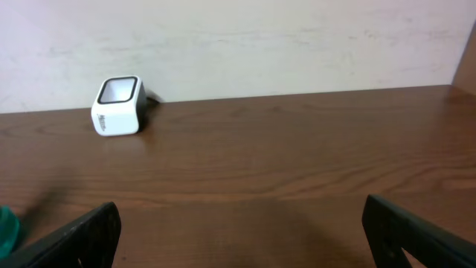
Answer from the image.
Question: Which gripper-frame move puts the fingers right at the teal packet? (in cm) Answer in a sentence.
Answer: That's 26.5 cm left, 15.2 cm down and 13.5 cm forward.

